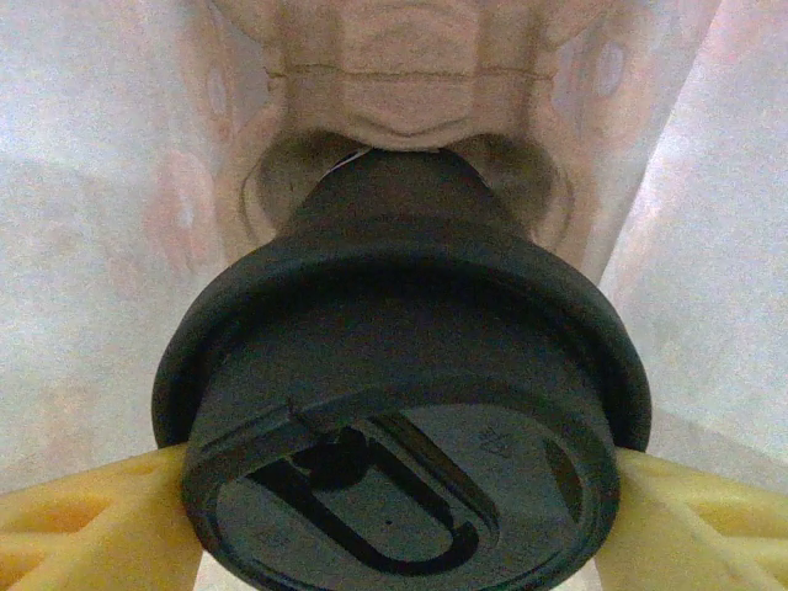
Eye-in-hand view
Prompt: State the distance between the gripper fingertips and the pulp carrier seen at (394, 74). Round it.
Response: 0.09 meters.

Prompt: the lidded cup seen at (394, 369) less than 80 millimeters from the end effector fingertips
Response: Yep.

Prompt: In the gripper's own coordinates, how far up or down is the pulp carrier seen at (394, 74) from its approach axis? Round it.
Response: Up: 0.07 meters.

